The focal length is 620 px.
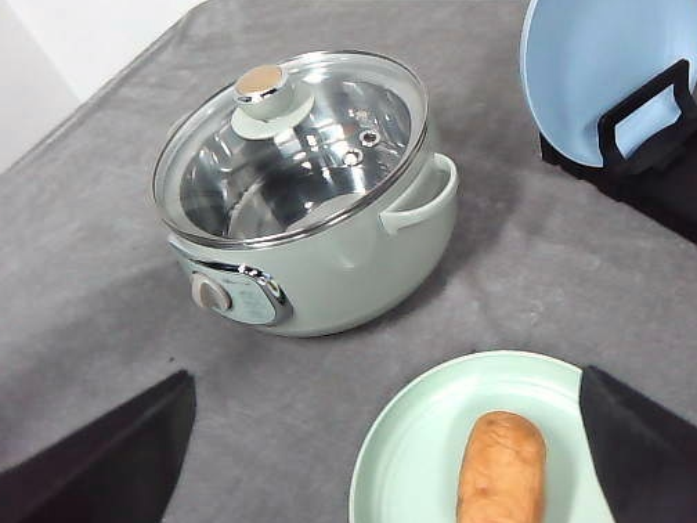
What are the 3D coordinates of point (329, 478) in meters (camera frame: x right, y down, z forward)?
(-0.013, 0.158, 0.466)

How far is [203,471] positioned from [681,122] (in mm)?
507

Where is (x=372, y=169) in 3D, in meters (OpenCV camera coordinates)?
(0.023, -0.088, 0.593)

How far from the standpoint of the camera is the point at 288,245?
17.51 inches

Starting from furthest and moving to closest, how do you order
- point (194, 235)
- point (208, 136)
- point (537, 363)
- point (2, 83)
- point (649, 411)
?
point (2, 83), point (208, 136), point (194, 235), point (537, 363), point (649, 411)

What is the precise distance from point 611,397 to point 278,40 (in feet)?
2.988

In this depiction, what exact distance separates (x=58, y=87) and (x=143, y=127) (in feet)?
2.889

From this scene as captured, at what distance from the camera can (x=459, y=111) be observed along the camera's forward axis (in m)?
0.696

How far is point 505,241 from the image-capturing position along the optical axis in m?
0.557

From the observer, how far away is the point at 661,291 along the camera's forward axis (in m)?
0.478

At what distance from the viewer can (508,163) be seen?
24.38 inches

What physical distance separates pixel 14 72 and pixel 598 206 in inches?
56.61

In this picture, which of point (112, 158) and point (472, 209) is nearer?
point (472, 209)

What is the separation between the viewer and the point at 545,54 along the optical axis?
1.664ft

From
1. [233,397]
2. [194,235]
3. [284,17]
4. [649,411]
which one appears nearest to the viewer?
[649,411]

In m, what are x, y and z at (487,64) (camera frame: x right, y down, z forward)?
(0.167, -0.238, 0.738)

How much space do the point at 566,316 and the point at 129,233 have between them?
1.613ft

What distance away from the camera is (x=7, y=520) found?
0.077 meters

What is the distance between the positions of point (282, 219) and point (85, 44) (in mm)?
1096

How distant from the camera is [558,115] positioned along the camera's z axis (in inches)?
20.83

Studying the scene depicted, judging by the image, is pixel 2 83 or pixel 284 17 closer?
pixel 284 17

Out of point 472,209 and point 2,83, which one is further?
point 2,83

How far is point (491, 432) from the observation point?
39.7cm
